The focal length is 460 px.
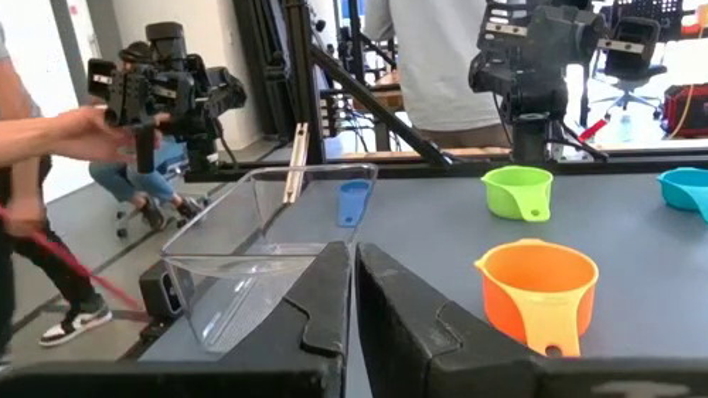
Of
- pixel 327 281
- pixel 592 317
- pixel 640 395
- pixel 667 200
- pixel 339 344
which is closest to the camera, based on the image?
pixel 640 395

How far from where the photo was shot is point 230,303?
1.328 feet

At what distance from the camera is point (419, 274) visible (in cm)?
51.1

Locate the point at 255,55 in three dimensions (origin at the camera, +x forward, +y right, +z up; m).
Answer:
(3.540, -0.769, 1.114)

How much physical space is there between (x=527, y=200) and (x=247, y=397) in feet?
1.973

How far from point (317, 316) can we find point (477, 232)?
1.776 ft

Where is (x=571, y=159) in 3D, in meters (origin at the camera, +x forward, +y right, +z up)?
(0.744, 0.337, 0.062)

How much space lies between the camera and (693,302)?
41.1cm

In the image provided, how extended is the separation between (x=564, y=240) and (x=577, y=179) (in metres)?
0.207

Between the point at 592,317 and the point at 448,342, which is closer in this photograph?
the point at 448,342

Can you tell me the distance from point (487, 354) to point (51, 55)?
4058 millimetres

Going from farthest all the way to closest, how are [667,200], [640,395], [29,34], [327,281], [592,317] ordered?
[29,34] > [667,200] > [592,317] > [327,281] > [640,395]

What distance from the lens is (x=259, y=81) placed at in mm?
3606

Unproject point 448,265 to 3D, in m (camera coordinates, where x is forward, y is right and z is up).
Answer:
(0.519, 0.102, -0.073)

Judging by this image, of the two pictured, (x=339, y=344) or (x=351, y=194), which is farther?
(x=351, y=194)

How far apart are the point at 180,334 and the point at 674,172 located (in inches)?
23.71

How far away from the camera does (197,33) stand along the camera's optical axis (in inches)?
134.44

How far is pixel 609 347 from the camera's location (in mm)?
367

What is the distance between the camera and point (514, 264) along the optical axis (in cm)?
40.6

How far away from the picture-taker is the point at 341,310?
73mm

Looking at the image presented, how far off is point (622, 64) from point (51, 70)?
380.4 centimetres

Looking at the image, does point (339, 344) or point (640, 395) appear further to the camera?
point (339, 344)

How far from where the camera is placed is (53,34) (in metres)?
3.259
